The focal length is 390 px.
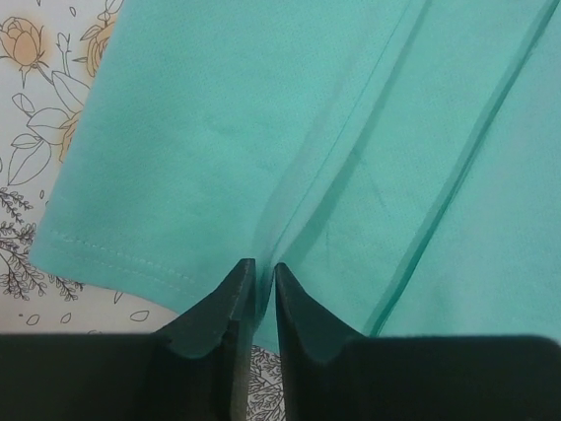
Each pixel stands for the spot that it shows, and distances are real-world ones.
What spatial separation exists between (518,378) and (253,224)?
0.462ft

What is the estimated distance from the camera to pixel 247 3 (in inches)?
6.26

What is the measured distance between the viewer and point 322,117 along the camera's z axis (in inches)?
6.52

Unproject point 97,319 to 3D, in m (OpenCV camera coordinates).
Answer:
(-0.085, 0.051, 0.174)

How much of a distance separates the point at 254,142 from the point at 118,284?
0.088 metres

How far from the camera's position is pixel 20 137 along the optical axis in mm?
161

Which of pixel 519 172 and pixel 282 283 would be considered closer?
pixel 282 283

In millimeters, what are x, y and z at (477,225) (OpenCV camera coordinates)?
(89, 7, 176)

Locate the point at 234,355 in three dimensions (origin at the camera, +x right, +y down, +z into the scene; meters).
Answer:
(-0.010, 0.031, 0.081)

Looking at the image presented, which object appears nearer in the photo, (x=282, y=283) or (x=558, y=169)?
(x=282, y=283)

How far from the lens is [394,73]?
16.7 cm

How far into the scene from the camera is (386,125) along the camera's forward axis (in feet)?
0.556

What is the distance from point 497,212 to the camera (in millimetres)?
176

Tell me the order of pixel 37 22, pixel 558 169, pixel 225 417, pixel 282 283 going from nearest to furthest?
pixel 225 417
pixel 282 283
pixel 37 22
pixel 558 169

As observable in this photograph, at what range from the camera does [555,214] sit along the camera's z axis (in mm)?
178

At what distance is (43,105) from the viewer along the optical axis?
160 mm

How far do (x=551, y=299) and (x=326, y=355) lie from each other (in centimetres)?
19.0

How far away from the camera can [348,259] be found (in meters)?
0.175

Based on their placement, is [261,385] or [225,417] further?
[261,385]

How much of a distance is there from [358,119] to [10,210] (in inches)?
6.18

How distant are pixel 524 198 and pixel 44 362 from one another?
0.641ft

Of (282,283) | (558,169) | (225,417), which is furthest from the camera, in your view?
(558,169)

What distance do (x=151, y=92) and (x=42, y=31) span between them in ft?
0.168
